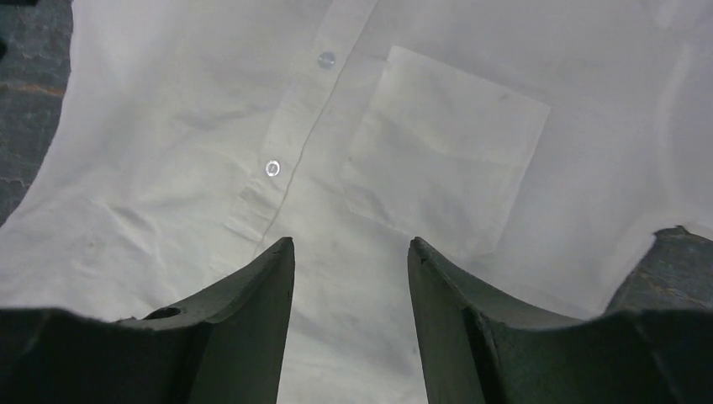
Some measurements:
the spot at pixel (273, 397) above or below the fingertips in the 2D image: Below.
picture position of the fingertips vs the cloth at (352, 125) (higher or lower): Lower.
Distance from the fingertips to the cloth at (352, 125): 12.1 centimetres.
